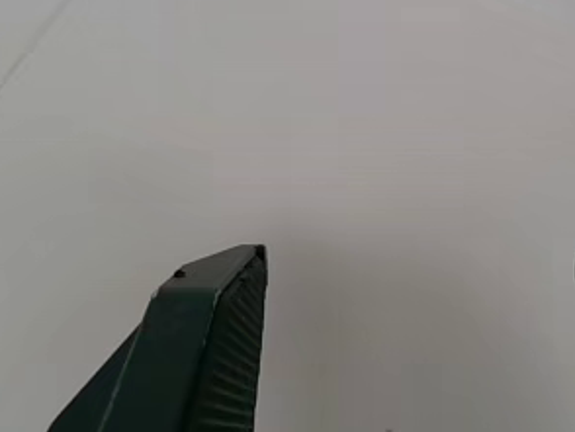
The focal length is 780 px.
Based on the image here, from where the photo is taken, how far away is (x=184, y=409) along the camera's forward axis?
2.55 inches

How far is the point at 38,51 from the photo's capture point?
14.38 inches

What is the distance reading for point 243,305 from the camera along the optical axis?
84 millimetres

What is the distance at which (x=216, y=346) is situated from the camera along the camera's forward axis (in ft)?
0.238

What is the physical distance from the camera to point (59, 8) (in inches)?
14.93

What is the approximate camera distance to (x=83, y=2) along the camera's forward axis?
37.8 cm
